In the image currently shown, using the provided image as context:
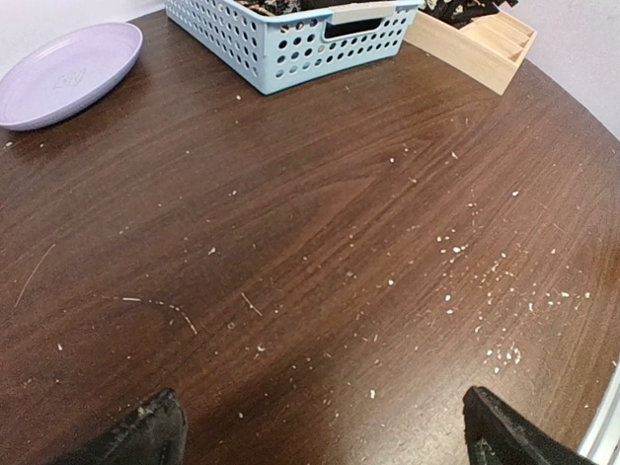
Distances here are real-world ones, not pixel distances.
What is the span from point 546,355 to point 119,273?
30.4cm

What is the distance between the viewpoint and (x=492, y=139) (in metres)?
0.303

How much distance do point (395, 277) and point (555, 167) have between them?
0.259m

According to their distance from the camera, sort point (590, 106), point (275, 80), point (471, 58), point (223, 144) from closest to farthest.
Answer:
point (223, 144) < point (275, 80) < point (471, 58) < point (590, 106)

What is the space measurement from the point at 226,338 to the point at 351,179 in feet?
0.481

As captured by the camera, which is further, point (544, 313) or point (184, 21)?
point (184, 21)

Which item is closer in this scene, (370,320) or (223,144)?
(370,320)

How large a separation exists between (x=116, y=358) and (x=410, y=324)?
0.181 m

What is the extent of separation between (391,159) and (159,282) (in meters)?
0.200

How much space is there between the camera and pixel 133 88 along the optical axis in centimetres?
28.8

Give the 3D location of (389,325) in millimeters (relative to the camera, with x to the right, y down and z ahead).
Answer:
(49, 57, 194)

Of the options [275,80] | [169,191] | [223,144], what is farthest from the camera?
[275,80]

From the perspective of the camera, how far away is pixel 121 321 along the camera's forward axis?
17.6 centimetres

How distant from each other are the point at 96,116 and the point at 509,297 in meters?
0.393

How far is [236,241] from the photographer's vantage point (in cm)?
21.3

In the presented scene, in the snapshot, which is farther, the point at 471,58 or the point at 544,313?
the point at 471,58

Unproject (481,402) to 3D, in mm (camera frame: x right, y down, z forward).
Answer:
(50, 50, 80)

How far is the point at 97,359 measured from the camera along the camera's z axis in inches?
6.36

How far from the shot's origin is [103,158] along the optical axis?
0.238 meters

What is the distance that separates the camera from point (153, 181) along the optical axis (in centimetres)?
23.1

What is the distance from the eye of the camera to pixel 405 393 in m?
0.173

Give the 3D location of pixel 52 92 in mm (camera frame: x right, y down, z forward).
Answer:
(-292, -160, 277)

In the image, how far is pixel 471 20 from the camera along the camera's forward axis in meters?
0.353
